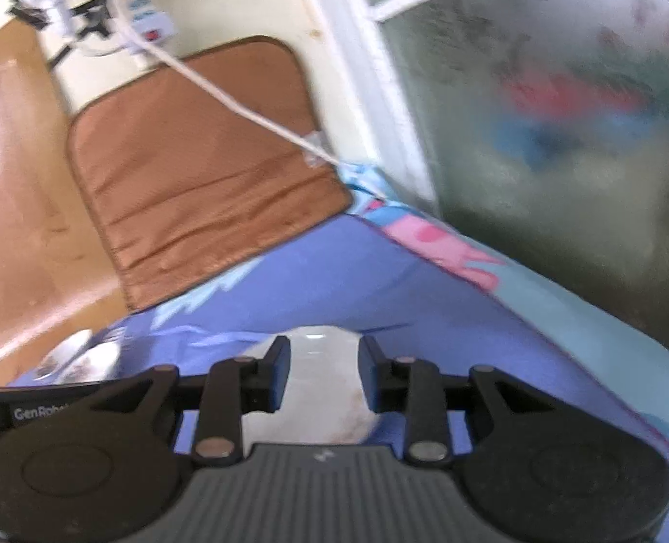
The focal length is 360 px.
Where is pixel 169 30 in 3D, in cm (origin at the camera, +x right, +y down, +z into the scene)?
(-22.6, -33.0, 37.4)

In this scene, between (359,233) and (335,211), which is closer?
(359,233)

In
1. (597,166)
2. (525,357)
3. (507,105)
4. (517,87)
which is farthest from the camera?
(507,105)

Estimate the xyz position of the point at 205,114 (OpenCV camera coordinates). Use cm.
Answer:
(-18.9, -23.0, 47.0)

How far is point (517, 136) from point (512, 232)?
15.1 cm

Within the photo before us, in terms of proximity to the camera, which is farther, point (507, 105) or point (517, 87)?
point (507, 105)

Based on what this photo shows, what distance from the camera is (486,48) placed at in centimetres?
30.3

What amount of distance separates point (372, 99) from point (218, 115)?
246 millimetres

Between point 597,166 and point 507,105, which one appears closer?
point 597,166

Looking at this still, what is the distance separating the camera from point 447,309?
0.836ft

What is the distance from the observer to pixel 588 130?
0.817 feet

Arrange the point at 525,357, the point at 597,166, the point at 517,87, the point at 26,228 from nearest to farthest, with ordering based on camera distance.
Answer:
1. the point at 525,357
2. the point at 597,166
3. the point at 517,87
4. the point at 26,228

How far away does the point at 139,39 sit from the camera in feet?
1.14

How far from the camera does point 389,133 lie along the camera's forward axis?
564 millimetres

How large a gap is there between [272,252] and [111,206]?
0.27 m

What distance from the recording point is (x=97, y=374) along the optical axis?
338 millimetres

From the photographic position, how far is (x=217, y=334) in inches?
13.13

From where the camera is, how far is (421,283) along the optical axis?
0.29 meters

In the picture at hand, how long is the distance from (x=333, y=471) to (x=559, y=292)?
9.54 inches

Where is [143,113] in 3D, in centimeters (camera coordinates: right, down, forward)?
(-27.7, -22.9, 43.3)

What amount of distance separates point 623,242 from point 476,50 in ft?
0.84

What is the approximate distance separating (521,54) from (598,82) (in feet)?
0.29

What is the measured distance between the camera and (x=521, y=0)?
22.1 centimetres
